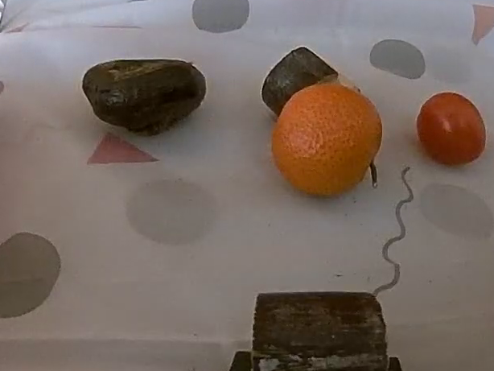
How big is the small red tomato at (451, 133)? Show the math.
True size ≈ 3.0 cm
Edges: (451, 92), (451, 165)
Apparent size = 165 - 92 = 73 px
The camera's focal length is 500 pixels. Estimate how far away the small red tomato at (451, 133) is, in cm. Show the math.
Distance = focal length · true size / apparent size = 500 · 3.0 / 73 = 20.5 cm
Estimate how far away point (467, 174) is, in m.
0.199
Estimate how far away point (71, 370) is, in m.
0.112
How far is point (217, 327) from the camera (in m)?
0.129
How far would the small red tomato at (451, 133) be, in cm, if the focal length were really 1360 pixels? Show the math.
Distance = focal length · true size / apparent size = 1360 · 3.0 / 73 = 55.9 cm
